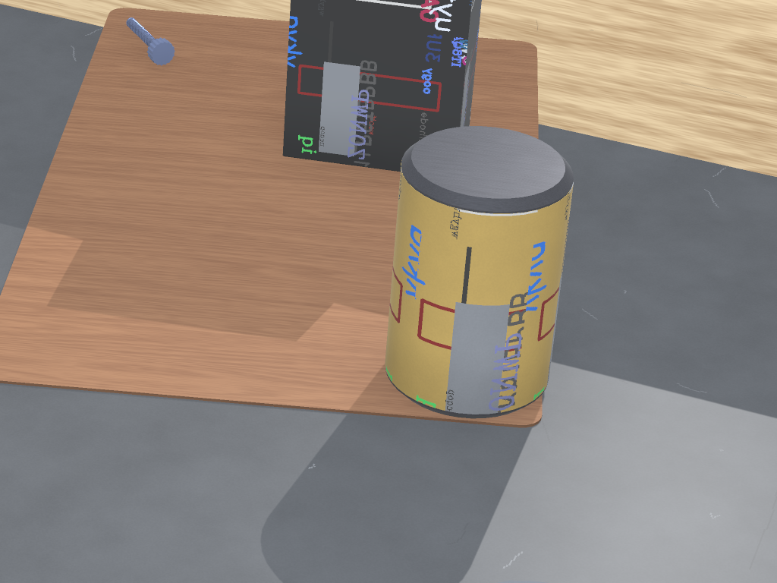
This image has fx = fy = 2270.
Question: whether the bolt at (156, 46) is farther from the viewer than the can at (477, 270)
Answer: Yes.

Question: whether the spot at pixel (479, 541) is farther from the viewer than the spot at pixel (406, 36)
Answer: No.

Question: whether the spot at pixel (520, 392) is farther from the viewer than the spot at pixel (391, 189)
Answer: No.

